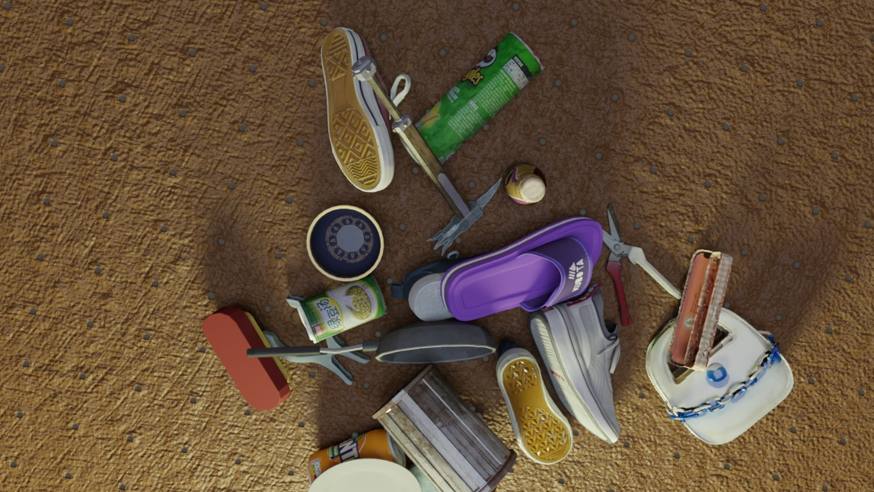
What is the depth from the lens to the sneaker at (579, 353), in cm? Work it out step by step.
Edges: (557, 304), (615, 442)
Physical size across the view ≈ 23.4 cm
Size in pixels = √((615 - 557)² + (442 - 304)²) = 150 px
Focal length ≈ 700 px
Distance = focal length × physical size / size in pixels = 700 × 23.4 / 150 = 109.2 cm
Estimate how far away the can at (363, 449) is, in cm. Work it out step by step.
Edges: (308, 469), (403, 452)
Physical size across the view ≈ 15.4 cm
Size in pixels = √((403 - 308)² + (469 - 452)²) = 97 px
Distance = focal length × physical size / size in pixels = 700 × 15.4 / 97 = 111.1 cm
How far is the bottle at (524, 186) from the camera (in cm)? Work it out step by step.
Edges: (503, 183), (546, 183)
Physical size across the view ≈ 6.1 cm
Size in pixels = 546 - 503 = 43 px
Distance = focal length × physical size / size in pixels = 700 × 6.1 / 43 = 99.3 cm
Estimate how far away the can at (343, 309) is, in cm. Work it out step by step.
Edges: (301, 321), (380, 288)
Physical size across the view ≈ 12.8 cm
Size in pixels = √((380 - 301)² + (321 - 288)²) = 86 px
Distance = focal length × physical size / size in pixels = 700 × 12.8 / 86 = 104.2 cm
